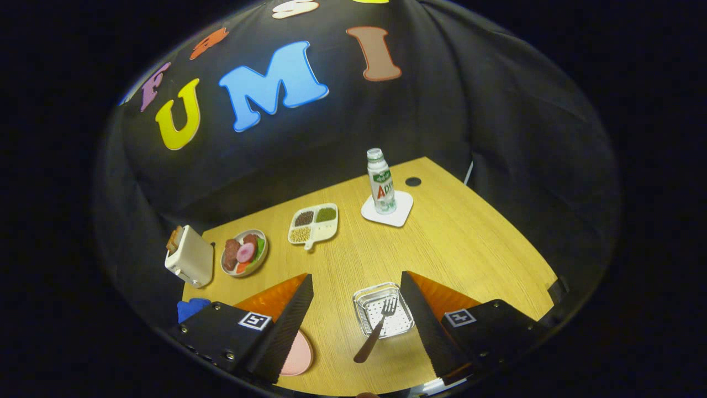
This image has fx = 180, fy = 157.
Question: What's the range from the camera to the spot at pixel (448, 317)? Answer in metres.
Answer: Around 0.066 metres

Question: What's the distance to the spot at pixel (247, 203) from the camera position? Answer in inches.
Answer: Around 26.9 inches

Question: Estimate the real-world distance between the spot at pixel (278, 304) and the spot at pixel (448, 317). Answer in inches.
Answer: Around 3.8 inches

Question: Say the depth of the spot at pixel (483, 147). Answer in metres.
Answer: Around 0.580 metres

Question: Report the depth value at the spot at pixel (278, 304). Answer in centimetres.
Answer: Around 8.8 centimetres

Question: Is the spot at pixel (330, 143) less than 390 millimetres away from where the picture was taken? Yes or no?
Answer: No

